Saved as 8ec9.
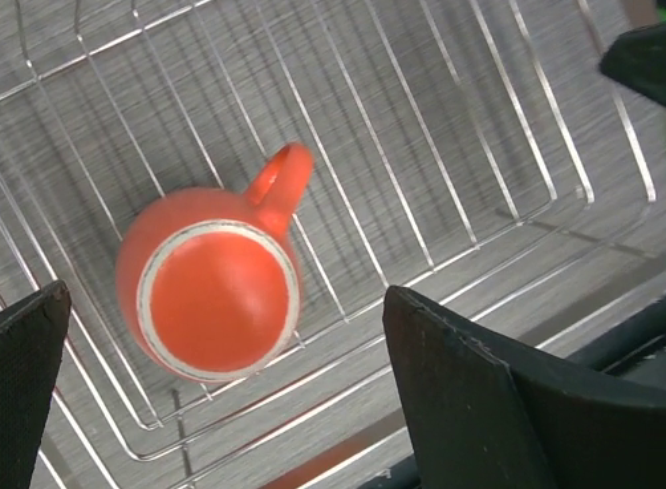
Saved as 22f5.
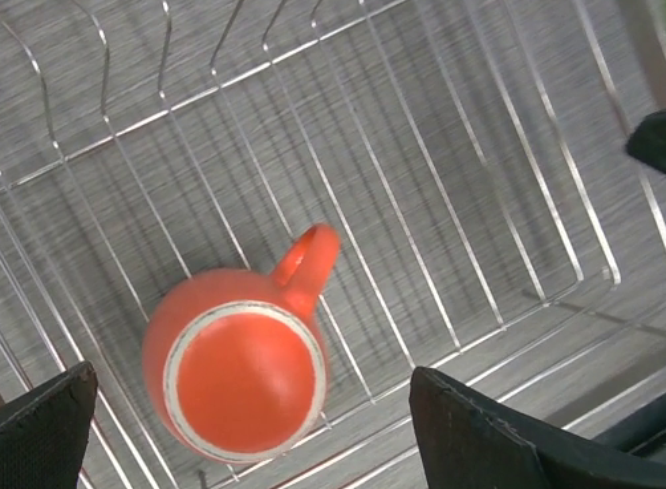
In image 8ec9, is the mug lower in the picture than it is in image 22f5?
no
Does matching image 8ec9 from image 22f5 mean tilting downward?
yes
